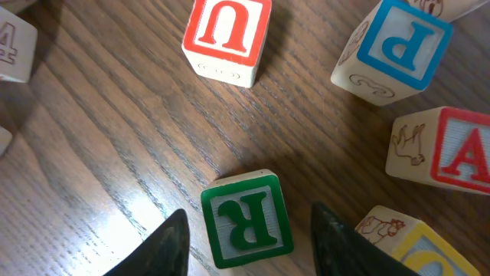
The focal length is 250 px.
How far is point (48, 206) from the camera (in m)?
0.12
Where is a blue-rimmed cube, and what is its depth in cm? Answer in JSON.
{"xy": [399, 41], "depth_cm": 9.6}
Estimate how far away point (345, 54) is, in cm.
11.4
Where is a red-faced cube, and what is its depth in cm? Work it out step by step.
Location: (439, 145)
Opposite edges: (436, 186), (450, 107)
Size in pixels = sqrt((450 - 436)^2 + (186 - 107)^2) = 80 px
Real size: about 3.0 cm
Distance = focal length * real size / size in pixels = 250 * 3.0 / 80 = 9.4 cm
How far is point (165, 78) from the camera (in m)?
0.13
